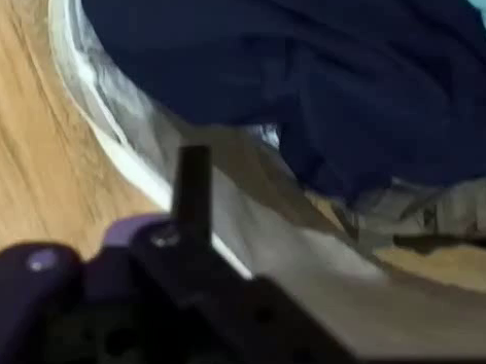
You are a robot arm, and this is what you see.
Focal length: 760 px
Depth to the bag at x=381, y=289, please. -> approx. 56.3 cm
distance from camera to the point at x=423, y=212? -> approx. 61.9 cm
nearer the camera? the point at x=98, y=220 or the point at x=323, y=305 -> the point at x=323, y=305
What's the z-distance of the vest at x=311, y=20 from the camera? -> approx. 45.4 cm
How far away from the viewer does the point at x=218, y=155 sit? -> approx. 55.3 cm
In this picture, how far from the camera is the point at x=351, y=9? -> approx. 45.7 cm
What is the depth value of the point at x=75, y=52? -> approx. 48.3 cm
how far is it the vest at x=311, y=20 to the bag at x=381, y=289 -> approx. 21.5 cm
